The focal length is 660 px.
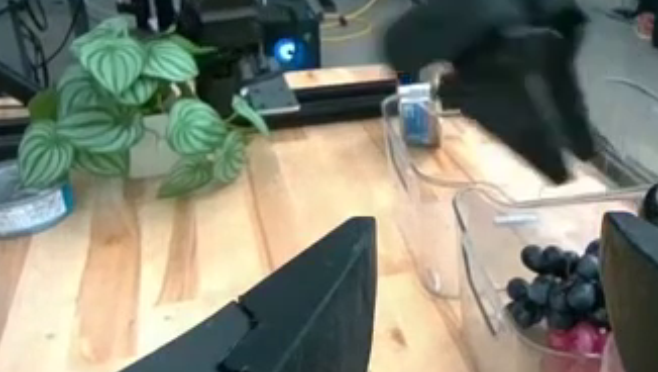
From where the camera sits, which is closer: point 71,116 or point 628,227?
point 628,227

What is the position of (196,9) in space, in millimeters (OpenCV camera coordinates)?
(-127, -175, 666)

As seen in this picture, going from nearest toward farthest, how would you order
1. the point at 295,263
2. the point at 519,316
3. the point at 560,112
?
the point at 295,263
the point at 560,112
the point at 519,316

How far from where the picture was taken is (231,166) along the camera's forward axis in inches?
26.31

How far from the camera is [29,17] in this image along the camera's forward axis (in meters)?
1.842

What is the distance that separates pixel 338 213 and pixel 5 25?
1513 millimetres

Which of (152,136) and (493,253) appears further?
(152,136)

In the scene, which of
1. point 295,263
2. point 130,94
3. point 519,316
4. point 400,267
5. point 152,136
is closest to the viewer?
point 295,263

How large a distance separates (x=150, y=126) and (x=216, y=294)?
8.45 inches

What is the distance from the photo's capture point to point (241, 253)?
580mm

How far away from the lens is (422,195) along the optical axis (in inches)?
24.18

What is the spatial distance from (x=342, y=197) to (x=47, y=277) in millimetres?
256

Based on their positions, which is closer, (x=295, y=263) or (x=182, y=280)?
(x=295, y=263)

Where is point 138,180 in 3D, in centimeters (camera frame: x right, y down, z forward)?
(-18.8, -0.6, 70.5)

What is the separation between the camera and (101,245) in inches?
23.80

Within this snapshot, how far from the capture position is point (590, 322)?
16.14 inches

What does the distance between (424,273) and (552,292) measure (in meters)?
0.128

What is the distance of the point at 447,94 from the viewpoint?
30.5cm

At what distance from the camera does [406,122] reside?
28.56 inches

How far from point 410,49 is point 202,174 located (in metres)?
0.416

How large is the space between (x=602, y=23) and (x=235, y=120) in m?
3.737

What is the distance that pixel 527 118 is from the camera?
0.297m

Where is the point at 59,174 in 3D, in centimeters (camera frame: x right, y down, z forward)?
(-23.4, -1.1, 62.6)
